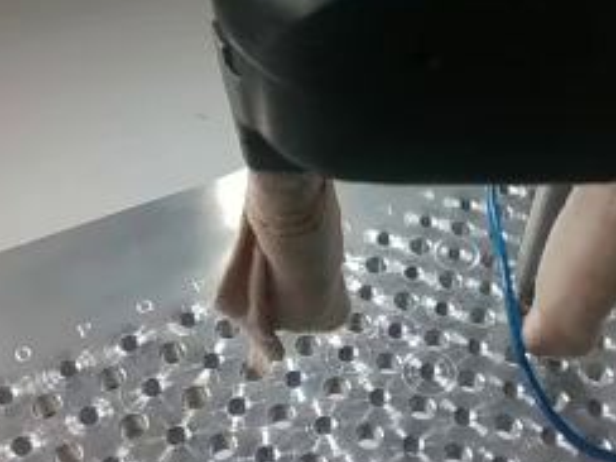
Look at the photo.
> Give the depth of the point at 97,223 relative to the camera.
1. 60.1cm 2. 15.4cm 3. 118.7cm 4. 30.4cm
4
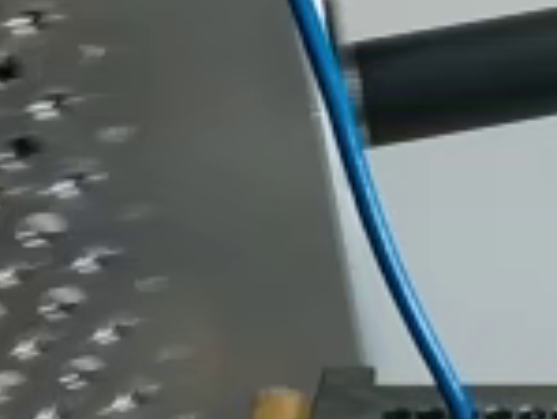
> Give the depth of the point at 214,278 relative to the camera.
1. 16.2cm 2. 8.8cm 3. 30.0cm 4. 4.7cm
3
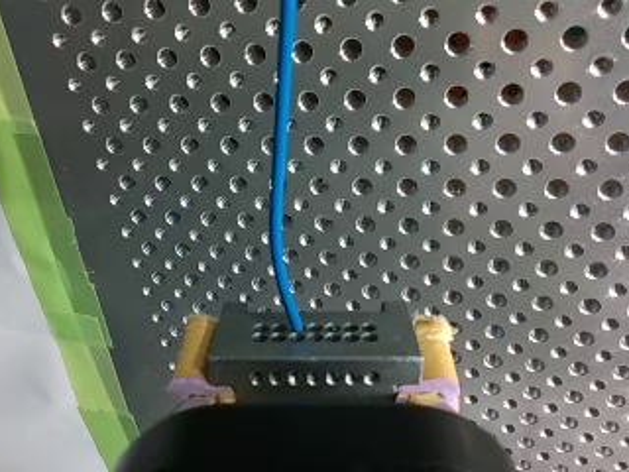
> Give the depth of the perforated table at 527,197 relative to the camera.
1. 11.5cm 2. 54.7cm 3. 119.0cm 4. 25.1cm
4
